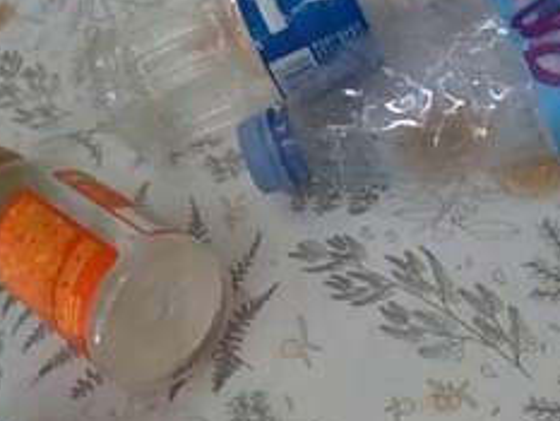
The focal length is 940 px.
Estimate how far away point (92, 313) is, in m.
0.318
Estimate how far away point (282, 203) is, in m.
0.397
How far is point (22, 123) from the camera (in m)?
0.495
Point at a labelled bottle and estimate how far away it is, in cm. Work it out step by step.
Pixel: (128, 287)
Edge pixels: (35, 311), (131, 200)
Apparent size = sqrt((131 - 35)^2 + (311 - 200)^2) = 147 px
True size: about 5.3 cm
Depth = focal length * true size / apparent size = 940 * 5.3 / 147 = 33.9 cm
